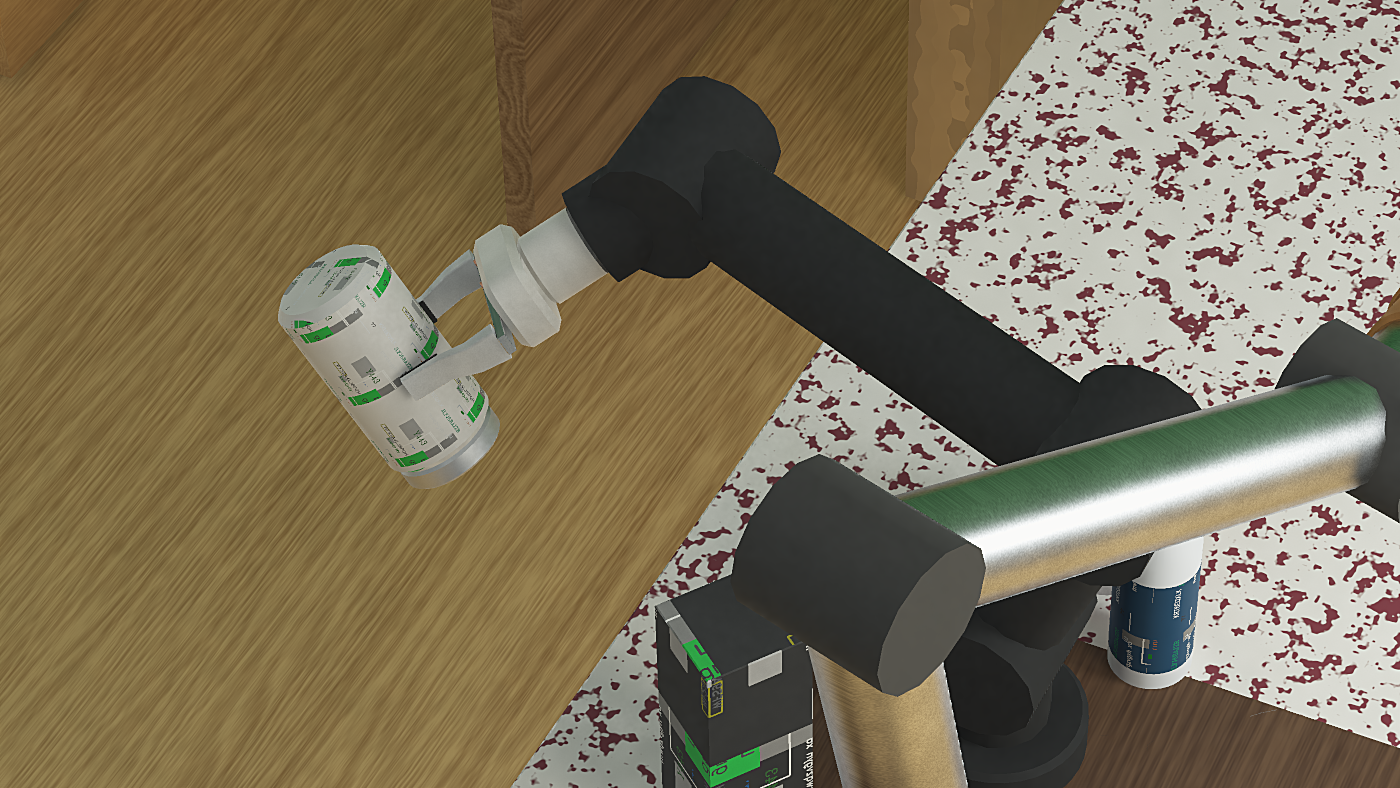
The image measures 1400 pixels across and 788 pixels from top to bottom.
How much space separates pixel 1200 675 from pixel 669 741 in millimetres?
361

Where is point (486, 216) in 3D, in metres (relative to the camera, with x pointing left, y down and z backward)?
(0.195, -0.162, -4.058)

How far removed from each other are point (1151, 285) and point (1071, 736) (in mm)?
428

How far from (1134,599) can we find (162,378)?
1400mm

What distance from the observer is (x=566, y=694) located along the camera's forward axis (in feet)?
12.066

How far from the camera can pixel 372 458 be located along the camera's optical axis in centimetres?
385.9

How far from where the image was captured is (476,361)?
2.747 metres

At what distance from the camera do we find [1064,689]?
2.765 metres

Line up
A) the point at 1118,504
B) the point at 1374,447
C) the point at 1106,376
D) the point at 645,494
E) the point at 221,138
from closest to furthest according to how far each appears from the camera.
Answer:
the point at 1118,504, the point at 1374,447, the point at 1106,376, the point at 645,494, the point at 221,138

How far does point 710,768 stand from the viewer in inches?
103.54

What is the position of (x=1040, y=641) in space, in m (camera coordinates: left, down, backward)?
(-0.203, 0.148, -2.651)

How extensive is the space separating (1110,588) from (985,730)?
0.654 ft

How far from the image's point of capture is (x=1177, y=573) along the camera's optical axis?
272.8 centimetres

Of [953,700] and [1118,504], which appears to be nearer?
[1118,504]

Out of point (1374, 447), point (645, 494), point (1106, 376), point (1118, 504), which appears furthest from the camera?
point (645, 494)

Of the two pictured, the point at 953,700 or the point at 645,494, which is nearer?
the point at 953,700

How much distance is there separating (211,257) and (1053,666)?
153.1 centimetres

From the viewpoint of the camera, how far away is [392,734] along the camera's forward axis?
3.653 metres

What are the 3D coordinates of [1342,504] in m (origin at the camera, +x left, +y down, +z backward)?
(-0.420, 0.072, -2.911)

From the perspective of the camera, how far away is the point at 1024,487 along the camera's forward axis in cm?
210.9

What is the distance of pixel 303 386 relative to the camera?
3.919m

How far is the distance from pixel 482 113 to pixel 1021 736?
1.547m
